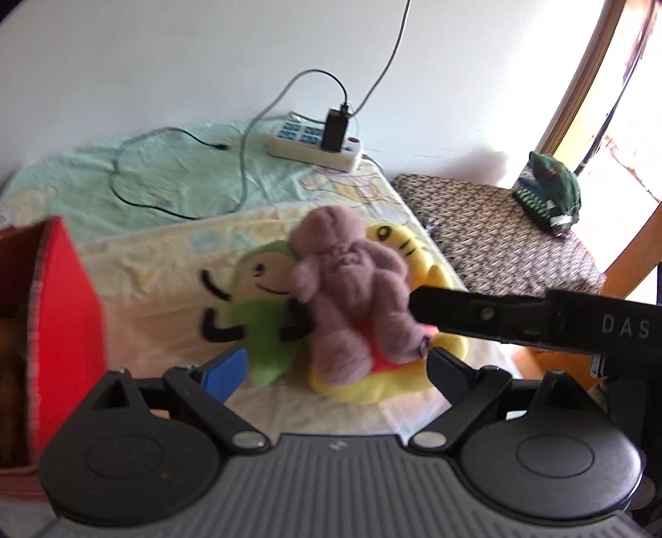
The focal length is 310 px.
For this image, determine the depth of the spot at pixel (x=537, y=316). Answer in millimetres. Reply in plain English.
It's 92 millimetres away.

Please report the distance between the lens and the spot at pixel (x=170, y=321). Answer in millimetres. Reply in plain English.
I'd say 270 millimetres.

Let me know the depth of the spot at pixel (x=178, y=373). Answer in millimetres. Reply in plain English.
Depth: 88 millimetres.

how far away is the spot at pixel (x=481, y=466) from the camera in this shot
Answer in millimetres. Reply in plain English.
The depth is 47 millimetres.

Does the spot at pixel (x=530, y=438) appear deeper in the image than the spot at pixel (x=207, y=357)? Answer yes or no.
No.

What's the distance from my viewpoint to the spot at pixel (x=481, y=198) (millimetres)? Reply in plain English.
I'd estimate 874 millimetres.

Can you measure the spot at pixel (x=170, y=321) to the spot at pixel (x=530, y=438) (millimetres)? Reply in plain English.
Roughly 305 millimetres in a straight line.

